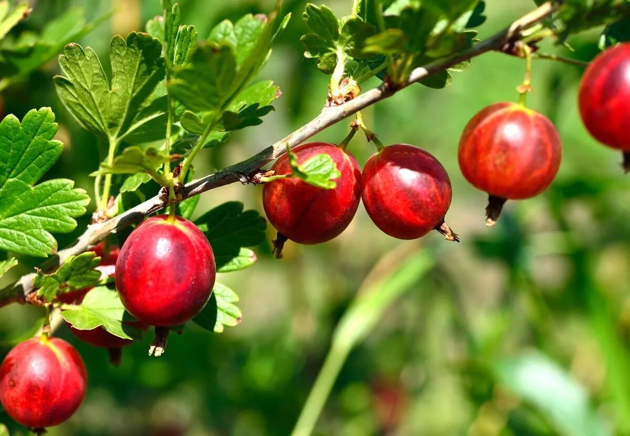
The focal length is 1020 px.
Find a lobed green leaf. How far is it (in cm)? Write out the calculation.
Location: (122, 90)
Edges: (62, 100), (164, 71)
Size in the image = sqrt((164 - 62)**2 + (100 - 71)**2) = 106 px
True size ~ 2.0 cm
Distance from the camera = focal length * true size / size in the image = 1020 * 2.0 / 106 = 19.2 cm
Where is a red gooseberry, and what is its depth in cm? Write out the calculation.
Location: (165, 274)
Edges: (156, 354), (172, 217)
Size in the image = sqrt((172 - 156)**2 + (354 - 217)**2) = 138 px
True size ~ 2.4 cm
Distance from the camera = focal length * true size / size in the image = 1020 * 2.4 / 138 = 17.7 cm
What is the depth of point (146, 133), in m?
0.205
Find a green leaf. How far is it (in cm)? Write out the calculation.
Location: (224, 73)
Edges: (188, 129), (278, 3)
Size in the image = sqrt((278 - 188)**2 + (129 - 3)**2) = 155 px
True size ~ 2.6 cm
Distance from the camera = focal length * true size / size in the image = 1020 * 2.6 / 155 = 17.1 cm
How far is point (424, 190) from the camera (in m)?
0.182
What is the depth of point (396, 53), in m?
0.173
